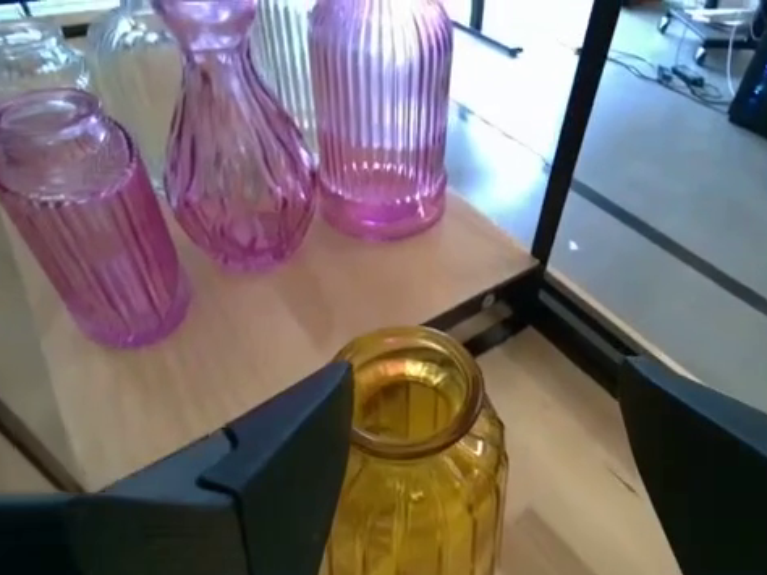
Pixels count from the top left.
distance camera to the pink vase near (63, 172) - 16.0 centimetres
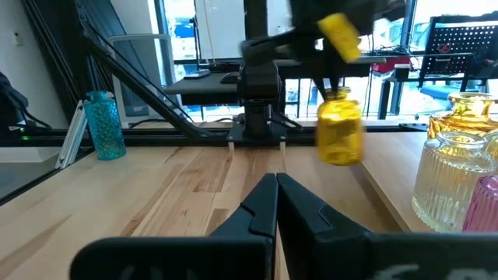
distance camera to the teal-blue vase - 48.6 centimetres
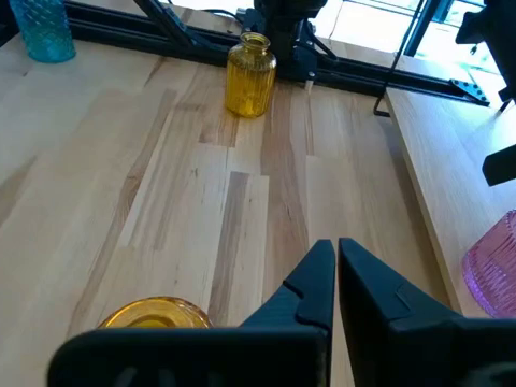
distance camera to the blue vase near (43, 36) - 43.0 centimetres
